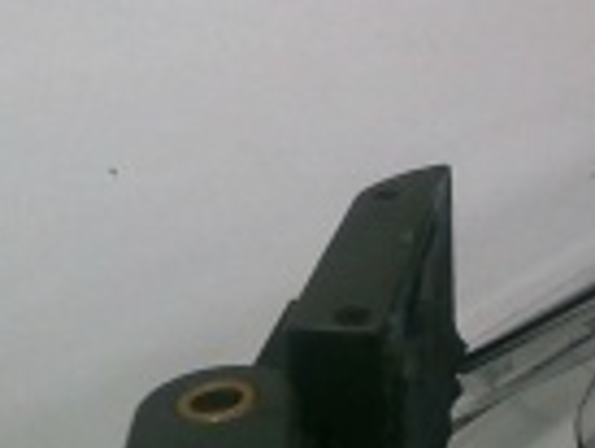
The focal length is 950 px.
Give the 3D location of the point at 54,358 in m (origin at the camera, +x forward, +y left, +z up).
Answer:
(0.204, 0.046, -0.027)

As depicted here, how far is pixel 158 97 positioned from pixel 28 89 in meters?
0.031

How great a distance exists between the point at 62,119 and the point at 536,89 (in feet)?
0.441

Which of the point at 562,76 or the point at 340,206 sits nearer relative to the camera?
the point at 340,206

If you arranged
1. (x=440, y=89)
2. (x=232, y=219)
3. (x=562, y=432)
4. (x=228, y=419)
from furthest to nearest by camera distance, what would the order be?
(x=440, y=89)
(x=232, y=219)
(x=562, y=432)
(x=228, y=419)

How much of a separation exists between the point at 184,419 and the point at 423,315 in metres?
0.026

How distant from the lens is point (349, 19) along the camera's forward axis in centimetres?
30.1

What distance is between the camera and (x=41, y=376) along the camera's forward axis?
20.0 cm

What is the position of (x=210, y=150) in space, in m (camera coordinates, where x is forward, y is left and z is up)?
(0.252, 0.020, 0.019)

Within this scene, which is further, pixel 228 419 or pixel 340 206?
pixel 340 206

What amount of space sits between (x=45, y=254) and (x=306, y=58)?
100 mm

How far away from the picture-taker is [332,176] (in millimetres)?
249

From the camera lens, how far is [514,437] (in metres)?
0.195

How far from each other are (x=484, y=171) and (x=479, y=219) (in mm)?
19

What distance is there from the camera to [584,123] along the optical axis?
27.8 centimetres

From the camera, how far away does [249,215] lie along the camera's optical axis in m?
0.237

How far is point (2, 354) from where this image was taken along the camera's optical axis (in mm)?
203

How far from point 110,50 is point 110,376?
0.355 ft

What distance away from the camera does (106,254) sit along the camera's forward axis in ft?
0.734

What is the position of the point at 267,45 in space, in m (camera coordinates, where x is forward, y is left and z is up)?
(0.287, 0.007, 0.052)

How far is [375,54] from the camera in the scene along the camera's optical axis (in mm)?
290

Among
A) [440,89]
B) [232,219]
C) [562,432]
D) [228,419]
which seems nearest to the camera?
[228,419]

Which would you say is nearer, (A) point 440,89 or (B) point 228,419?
(B) point 228,419
